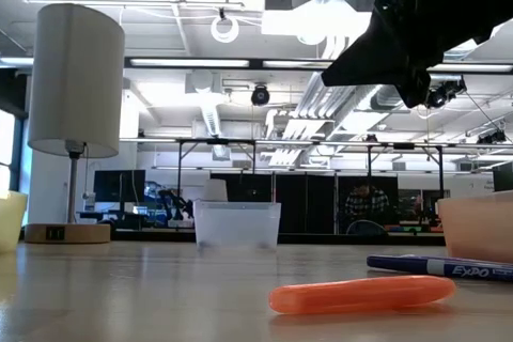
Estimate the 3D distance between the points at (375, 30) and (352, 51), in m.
0.026
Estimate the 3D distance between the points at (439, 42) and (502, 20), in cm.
5.7
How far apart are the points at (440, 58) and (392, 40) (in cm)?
5.7
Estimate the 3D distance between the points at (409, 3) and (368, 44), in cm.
4.8
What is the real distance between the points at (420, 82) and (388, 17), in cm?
10.4
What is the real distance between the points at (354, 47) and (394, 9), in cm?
4.4
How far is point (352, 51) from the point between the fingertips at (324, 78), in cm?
3.5
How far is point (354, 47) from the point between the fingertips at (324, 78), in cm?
3.8
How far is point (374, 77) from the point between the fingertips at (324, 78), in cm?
4.7
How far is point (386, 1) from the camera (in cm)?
36.5
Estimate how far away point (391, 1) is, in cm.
35.7
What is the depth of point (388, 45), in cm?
31.6
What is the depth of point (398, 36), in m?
0.292
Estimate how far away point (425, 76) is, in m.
0.364
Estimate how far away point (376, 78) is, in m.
0.338
